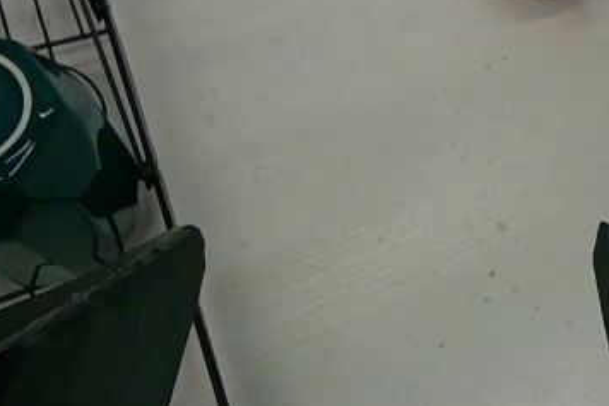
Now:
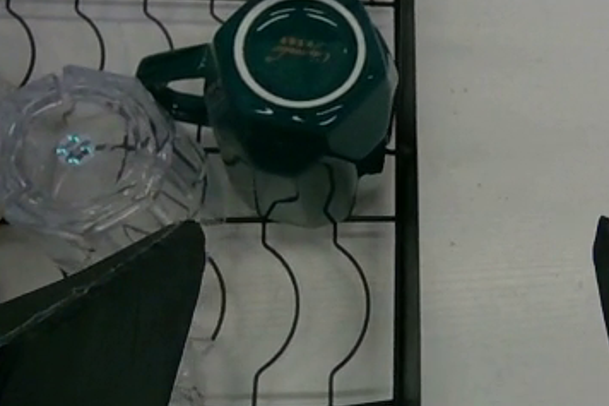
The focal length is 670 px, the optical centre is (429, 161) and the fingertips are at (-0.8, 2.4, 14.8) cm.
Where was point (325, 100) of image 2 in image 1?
[0, 151]
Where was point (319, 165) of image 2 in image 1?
[52, 216]
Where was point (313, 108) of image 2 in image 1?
out of view
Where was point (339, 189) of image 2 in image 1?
[95, 231]
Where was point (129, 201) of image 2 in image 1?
out of view
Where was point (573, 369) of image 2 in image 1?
[397, 318]
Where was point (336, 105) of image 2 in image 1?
[14, 152]
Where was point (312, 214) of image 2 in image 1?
[76, 266]
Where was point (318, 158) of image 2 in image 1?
[29, 210]
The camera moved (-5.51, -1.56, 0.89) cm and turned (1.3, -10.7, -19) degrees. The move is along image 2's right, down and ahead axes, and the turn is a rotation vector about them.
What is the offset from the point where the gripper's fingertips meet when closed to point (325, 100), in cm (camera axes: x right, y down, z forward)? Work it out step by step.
Same point in image 1: (0, 151)
Lens distortion: small
With the camera's turn undone = (0, 151) rotated by (-1.3, 10.7, 19) degrees = (179, 59)
Shift in x = 179 − 325 = -146 px
Pixels from centre = 179 − 429 = -250 px
Depth = (focal length × move right − pixels from centre × move ahead) / shift = (670 × (-5.51) − (-250) × 0.89) / (-146) = (-3691.7 − (-222.5)) / (-146) = -3469.2 / (-146) = 23.8 cm
Right of the camera = (x − centre x) × depth / focal length = (325 − 429) × 23.8 / 670 = -3.7 cm
Down from the camera = (y − centre y) × depth / focal length = (100 − 161) × 23.8 / 670 = -2.2 cm
Offset = (right, down, depth) − fingertips = (-3.7, -2.2, 23.8) − (-0.8, 2.4, 14.8) = (-2.9, -4.6, 9.0) cm
Would closing now pinch that exact spot? no
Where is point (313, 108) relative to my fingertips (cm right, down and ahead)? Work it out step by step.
Same point in image 1: out of view, so can't triangulate
Depth ≈ 23.0 cm
Right of the camera = (x − centre x) × depth / focal length = (313 − 429) × 23.0 / 670 = -4.0 cm
Down from the camera = (y − centre y) × depth / focal length = (108 − 161) × 23.0 / 670 = -1.8 cm
Offset = (right, down, depth) − fingertips = (-4.0, -1.8, 23.0) − (-0.8, 2.4, 14.8) = (-3.2, -4.2, 8.2) cm
Would closing now pinch that exact spot? no
